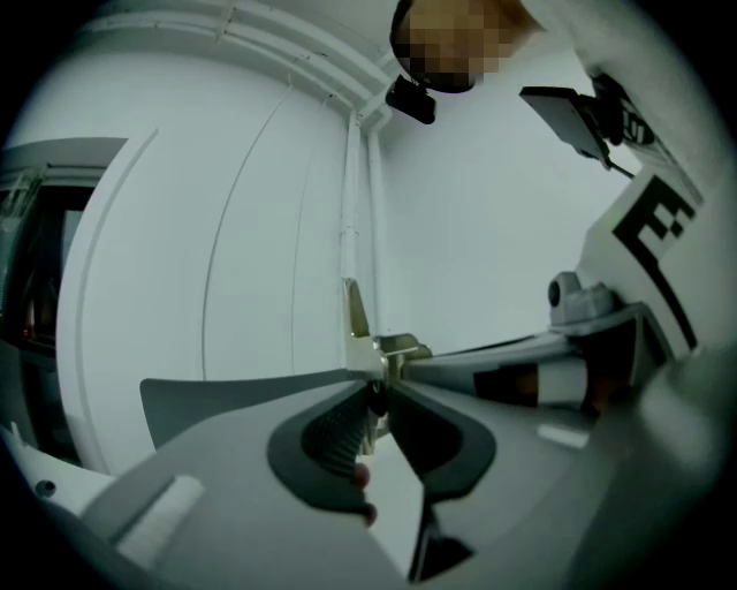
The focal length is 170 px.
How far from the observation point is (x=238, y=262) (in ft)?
1.71

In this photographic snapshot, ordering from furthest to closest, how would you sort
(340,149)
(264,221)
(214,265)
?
(340,149) > (264,221) > (214,265)

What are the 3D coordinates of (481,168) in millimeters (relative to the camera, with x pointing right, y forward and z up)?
(616, 729, 703)

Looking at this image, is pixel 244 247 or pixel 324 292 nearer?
pixel 244 247

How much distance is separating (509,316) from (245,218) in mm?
1111

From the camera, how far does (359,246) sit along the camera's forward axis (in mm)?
871

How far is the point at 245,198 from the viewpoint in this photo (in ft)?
1.76

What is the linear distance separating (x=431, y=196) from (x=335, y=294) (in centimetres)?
77.3

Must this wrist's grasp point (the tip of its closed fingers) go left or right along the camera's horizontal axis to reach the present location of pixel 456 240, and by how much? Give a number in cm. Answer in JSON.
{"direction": "right", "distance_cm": 42.3}

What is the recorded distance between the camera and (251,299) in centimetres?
53.8

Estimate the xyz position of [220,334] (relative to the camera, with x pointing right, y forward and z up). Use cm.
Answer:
(-48.7, 45.9, -12.5)

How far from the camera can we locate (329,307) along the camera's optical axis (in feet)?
2.40

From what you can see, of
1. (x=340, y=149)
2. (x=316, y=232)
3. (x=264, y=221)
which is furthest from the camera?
(x=340, y=149)

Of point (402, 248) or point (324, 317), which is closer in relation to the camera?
point (324, 317)

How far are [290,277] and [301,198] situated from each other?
0.37 metres

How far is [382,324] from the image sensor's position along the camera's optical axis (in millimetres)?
821

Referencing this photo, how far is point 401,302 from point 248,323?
2.329ft

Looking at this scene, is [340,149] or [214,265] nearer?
[214,265]

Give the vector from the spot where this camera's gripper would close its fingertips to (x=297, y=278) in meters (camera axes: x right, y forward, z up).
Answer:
(-0.293, 0.546, 0.125)

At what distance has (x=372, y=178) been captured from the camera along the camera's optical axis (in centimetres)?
100.6

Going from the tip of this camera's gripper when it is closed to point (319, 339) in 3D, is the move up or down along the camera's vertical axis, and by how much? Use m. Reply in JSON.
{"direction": "down", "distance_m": 0.122}

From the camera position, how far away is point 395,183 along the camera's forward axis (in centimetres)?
105.0

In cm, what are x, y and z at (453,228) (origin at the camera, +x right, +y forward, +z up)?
(42.5, 80.4, 34.5)

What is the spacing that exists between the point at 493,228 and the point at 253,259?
1025mm

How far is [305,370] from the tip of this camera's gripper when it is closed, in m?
0.62

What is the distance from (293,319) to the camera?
0.62 meters

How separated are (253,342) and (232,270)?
0.26 m
